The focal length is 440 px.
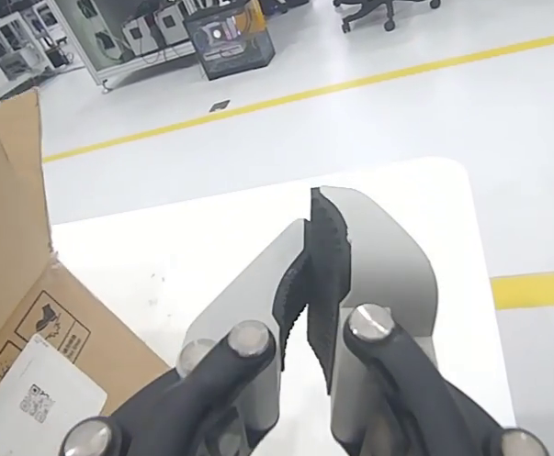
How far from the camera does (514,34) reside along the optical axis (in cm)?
198.3

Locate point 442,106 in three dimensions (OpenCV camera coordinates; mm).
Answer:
(648, -485, 1736)

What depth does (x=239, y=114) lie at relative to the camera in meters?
2.40

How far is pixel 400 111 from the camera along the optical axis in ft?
5.99

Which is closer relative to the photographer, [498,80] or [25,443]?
[25,443]

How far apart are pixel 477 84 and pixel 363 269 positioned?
6.384ft

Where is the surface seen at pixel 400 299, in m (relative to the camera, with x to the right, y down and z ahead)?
(0.026, 0.016, 0.096)

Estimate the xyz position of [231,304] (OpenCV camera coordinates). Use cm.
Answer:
(-1.1, 1.7, 9.9)

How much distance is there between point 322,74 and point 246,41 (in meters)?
0.71

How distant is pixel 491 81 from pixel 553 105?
12.92 inches

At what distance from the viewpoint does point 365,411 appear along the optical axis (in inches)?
3.21

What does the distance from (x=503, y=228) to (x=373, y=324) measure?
125.9 cm

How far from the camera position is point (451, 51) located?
2.06 metres

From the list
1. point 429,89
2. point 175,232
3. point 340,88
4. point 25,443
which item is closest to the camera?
point 25,443

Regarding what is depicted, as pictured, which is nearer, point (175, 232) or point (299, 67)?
point (175, 232)

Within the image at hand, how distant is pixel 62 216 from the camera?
234.1cm

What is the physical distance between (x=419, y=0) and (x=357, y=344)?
9.731ft

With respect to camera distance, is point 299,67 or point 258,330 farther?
point 299,67

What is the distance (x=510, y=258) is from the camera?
3.649ft

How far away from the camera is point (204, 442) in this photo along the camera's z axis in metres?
0.07

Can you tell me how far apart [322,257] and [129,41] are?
160.28 inches

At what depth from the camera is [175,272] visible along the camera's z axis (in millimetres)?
454

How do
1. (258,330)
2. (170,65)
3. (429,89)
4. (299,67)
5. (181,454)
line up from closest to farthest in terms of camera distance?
(181,454) < (258,330) < (429,89) < (299,67) < (170,65)
